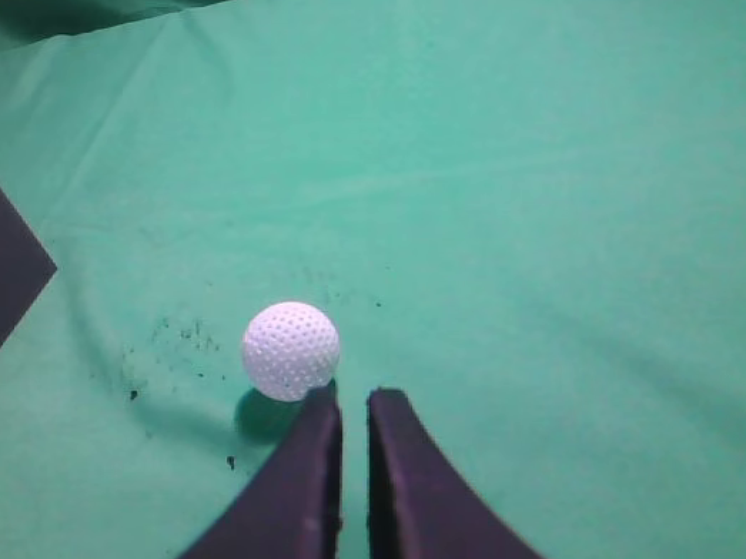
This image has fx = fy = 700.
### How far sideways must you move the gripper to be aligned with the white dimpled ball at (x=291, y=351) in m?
0.019 m left

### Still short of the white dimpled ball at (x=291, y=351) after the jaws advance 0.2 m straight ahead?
Nope

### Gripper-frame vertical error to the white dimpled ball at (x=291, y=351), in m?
0.076 m down

